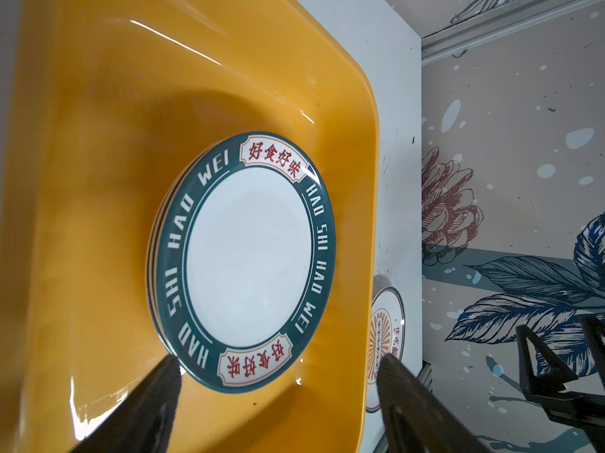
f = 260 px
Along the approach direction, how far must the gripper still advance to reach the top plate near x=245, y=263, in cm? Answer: 10.3
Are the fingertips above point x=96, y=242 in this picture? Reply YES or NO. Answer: NO
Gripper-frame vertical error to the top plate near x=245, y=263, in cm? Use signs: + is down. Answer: 3.0
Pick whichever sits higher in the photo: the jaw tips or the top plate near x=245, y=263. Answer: the top plate near x=245, y=263
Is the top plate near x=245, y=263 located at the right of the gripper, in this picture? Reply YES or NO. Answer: NO
